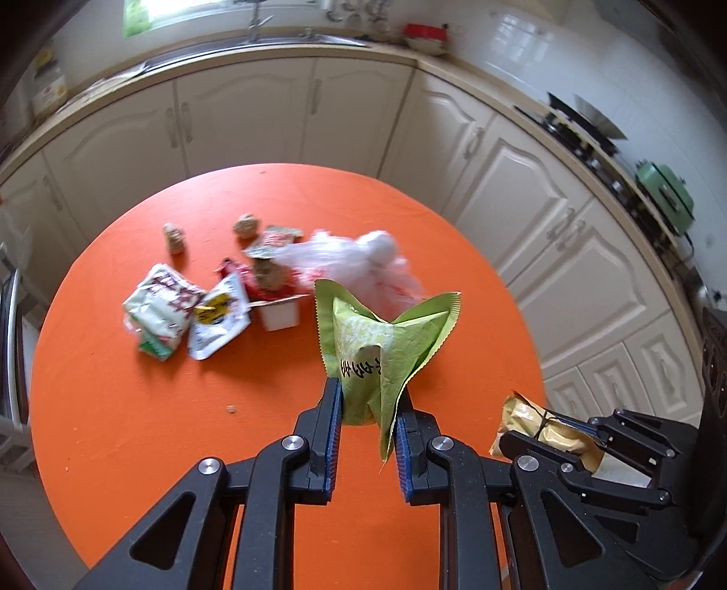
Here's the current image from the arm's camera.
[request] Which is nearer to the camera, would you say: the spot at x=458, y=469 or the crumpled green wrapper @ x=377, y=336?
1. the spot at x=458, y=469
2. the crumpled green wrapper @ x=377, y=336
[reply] 1
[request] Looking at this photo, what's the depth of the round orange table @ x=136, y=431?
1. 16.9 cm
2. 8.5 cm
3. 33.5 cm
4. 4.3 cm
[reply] 1
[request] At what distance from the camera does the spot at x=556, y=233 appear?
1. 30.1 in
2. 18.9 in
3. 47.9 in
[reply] 1
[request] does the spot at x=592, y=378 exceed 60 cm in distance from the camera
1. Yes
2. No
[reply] 1
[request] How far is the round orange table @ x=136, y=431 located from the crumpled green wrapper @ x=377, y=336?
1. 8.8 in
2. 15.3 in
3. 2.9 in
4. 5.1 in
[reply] 1
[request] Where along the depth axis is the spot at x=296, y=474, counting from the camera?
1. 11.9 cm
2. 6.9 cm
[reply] 2
